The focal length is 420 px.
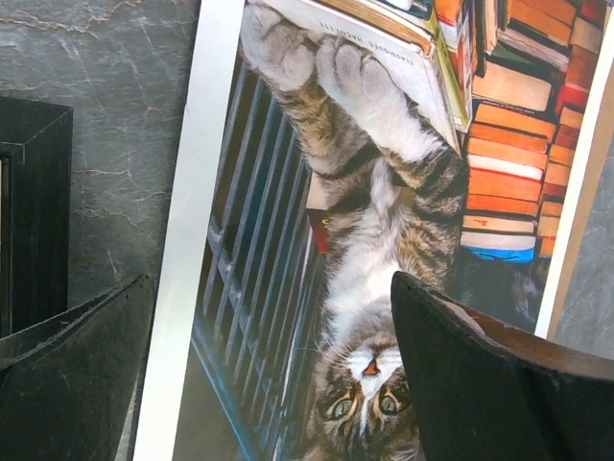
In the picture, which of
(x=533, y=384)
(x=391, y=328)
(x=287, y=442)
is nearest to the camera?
(x=533, y=384)

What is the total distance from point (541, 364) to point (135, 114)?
13.2 centimetres

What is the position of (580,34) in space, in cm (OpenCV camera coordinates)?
(18.0, -13.0, 28.8)

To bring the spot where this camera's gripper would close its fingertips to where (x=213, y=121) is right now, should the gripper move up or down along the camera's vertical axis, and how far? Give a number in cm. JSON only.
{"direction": "up", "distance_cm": 6.0}

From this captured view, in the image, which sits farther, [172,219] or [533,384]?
[172,219]

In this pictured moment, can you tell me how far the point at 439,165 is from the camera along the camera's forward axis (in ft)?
0.749

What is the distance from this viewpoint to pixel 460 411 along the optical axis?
96mm

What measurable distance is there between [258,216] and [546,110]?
0.217 m

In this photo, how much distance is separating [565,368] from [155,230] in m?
0.125

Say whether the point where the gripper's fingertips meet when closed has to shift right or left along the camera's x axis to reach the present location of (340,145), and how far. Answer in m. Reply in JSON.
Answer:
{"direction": "right", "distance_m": 0.028}

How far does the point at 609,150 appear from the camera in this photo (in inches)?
13.34

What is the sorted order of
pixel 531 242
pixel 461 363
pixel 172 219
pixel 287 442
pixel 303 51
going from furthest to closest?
pixel 531 242
pixel 287 442
pixel 303 51
pixel 172 219
pixel 461 363

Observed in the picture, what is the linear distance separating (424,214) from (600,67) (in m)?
0.198

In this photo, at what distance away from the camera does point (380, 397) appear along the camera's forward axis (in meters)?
0.230

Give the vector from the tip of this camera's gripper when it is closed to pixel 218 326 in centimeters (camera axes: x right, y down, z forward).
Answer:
(-2.3, 2.0, 1.8)

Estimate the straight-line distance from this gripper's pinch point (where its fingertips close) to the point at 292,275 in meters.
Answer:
0.036

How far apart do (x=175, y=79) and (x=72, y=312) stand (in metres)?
0.086

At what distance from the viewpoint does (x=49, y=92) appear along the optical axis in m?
0.121

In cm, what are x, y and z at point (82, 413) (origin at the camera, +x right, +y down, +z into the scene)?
(-5.2, 4.2, 9.1)

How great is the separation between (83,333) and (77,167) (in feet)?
0.203

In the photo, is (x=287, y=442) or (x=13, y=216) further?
(x=287, y=442)

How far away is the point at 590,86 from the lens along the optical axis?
306mm

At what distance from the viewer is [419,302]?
0.399ft

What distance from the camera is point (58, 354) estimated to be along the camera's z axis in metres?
0.081

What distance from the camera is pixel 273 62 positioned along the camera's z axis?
16.3cm

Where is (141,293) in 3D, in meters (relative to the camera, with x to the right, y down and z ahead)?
(-0.055, 0.021, 0.134)

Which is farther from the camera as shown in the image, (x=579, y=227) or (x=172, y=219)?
(x=579, y=227)
